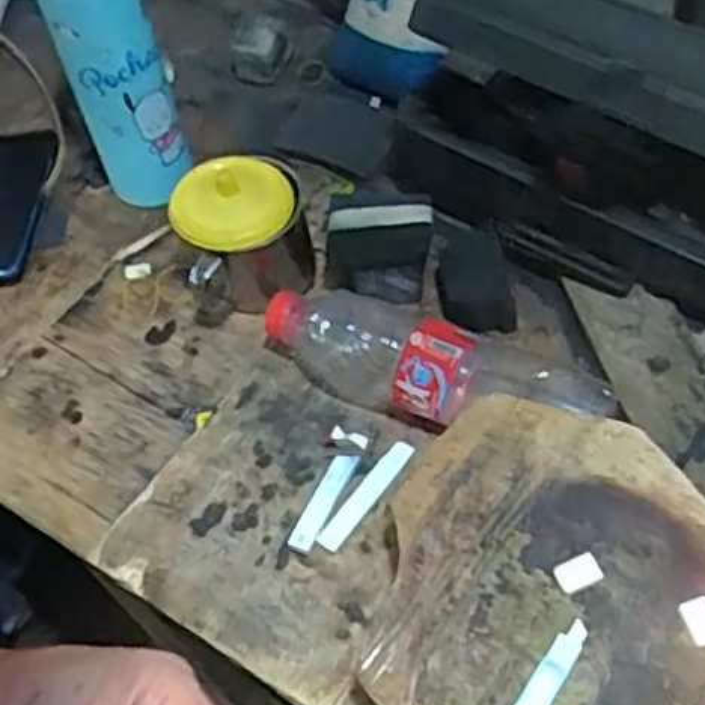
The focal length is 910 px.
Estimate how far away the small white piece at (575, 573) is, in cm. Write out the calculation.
Endpoints: (557, 585), (598, 563)
Actual size ≈ 2.3 cm
Apparent size = √((598 - 557)² + (585 - 563)²) = 47 px
Depth = focal length · actual size / apparent size = 910 · 2.3 / 47 = 44.5 cm
